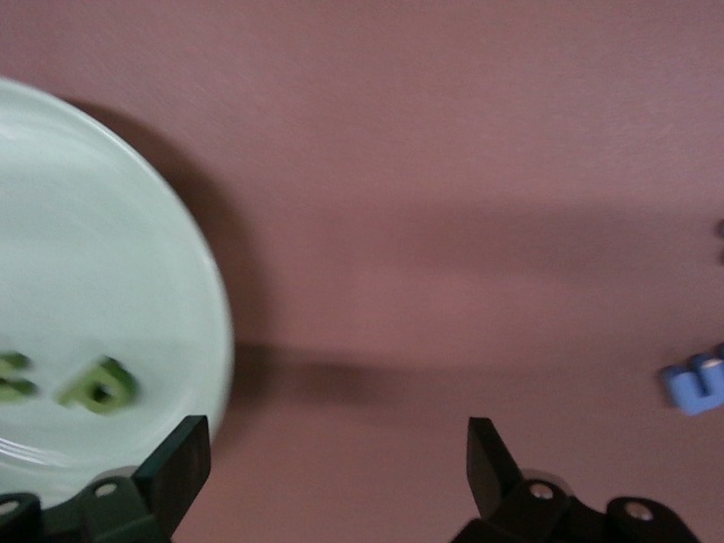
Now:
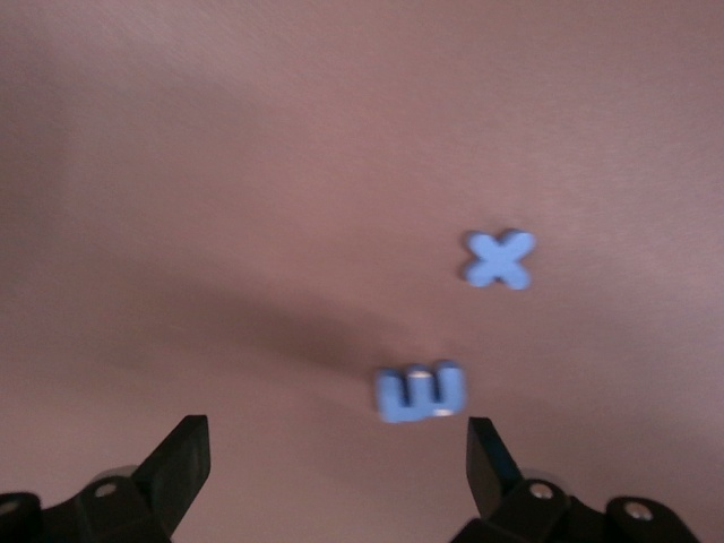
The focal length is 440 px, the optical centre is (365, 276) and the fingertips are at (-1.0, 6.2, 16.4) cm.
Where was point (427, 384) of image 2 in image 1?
[719, 370]
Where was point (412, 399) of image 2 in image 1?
[709, 388]
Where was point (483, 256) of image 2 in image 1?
out of view
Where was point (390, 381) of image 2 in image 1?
[683, 377]
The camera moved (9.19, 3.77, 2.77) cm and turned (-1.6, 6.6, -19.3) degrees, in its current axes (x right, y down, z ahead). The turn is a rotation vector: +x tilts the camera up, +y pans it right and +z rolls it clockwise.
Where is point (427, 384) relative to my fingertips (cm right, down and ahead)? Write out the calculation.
Match in image 1: (719, 370)
Lens distortion: small
Corrected for the turn = (719, 370) rotated by (1.6, -6.6, 19.3) degrees = (597, 445)
Disparity in x = 597 - 427 = 170 px
Pixels from centre = 597 - 365 = 232 px
Depth = (focal length * move right - pixels from centre * move ahead) / disparity = (440 * 9.19 - 232 * 2.77) / 170 = (4043.6 - 642.64) / 170 = 3400.96 / 170 = 20.0 cm
Right of the camera = (x - centre x) * depth / focal length = (427 - 365) * 20.0 / 440 = 2.8 cm
Down from the camera = (y - centre y) * depth / focal length = (384 - 276) * 20.0 / 440 = 4.9 cm
Offset = (right, down, depth) - fingertips = (2.8, 4.9, 20.0) - (-1.0, 6.2, 16.4) = (3.8, -1.3, 3.6) cm
Would closing now pinch that exact spot? no
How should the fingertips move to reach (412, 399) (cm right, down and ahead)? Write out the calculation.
Match in image 1: (709, 388)
Lens distortion: small
Corrected for the turn = (709, 388) rotated by (1.6, -6.6, 19.3) degrees = (584, 458)
Disparity in x = 584 - 412 = 172 px
Pixels from centre = 584 - 365 = 219 px
Depth = (focal length * move right - pixels from centre * move ahead) / disparity = (440 * 9.19 - 219 * 2.77) / 172 = (4043.6 - 606.63) / 172 = 3436.97 / 172 = 20.0 cm
Right of the camera = (x - centre x) * depth / focal length = (412 - 365) * 20.0 / 440 = 2.1 cm
Down from the camera = (y - centre y) * depth / focal length = (399 - 276) * 20.0 / 440 = 5.6 cm
Offset = (right, down, depth) - fingertips = (2.1, 5.6, 20.0) - (-1.0, 6.2, 16.4) = (3.1, -0.6, 3.6) cm
Would closing now pinch that exact spot? no
